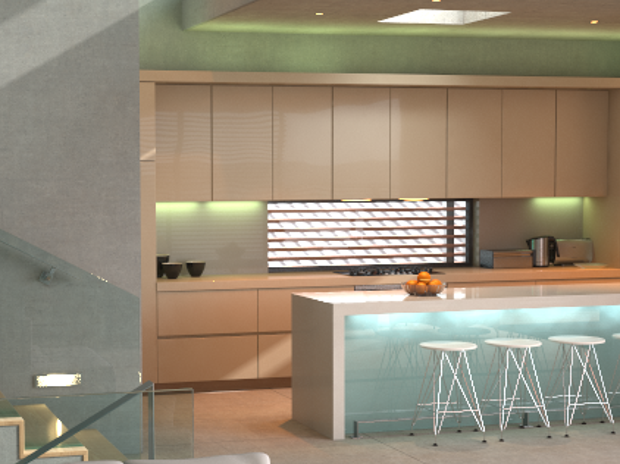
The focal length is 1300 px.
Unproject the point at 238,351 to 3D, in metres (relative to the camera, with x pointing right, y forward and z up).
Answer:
(-0.58, 10.45, -0.97)

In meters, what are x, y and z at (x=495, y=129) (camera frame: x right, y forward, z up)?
(1.60, 11.43, 0.88)

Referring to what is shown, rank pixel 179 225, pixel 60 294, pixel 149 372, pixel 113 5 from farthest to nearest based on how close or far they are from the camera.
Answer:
pixel 179 225 → pixel 149 372 → pixel 113 5 → pixel 60 294

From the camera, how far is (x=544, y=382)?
30.5ft

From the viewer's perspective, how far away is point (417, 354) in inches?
352

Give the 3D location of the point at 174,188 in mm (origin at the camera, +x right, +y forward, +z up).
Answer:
(-1099, 10436, 350)

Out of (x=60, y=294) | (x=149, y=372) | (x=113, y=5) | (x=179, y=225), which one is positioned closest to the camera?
(x=60, y=294)

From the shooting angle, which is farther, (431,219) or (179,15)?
(431,219)

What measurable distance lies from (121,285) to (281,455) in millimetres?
1452

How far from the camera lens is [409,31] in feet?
36.5

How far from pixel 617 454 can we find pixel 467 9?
3.45 metres

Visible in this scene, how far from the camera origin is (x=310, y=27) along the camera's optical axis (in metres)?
10.7

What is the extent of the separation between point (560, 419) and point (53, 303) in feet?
14.0

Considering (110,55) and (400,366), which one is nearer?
(110,55)

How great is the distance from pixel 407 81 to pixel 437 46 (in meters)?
0.91

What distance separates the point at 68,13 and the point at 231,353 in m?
3.57

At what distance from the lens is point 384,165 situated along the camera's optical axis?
1108 centimetres

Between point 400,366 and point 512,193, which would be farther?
point 512,193

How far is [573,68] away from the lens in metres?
12.1

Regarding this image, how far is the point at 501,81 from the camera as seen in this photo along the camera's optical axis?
36.7 feet

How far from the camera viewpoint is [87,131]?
7.90 meters

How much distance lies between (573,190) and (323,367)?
3980 mm

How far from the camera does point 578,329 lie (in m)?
9.36
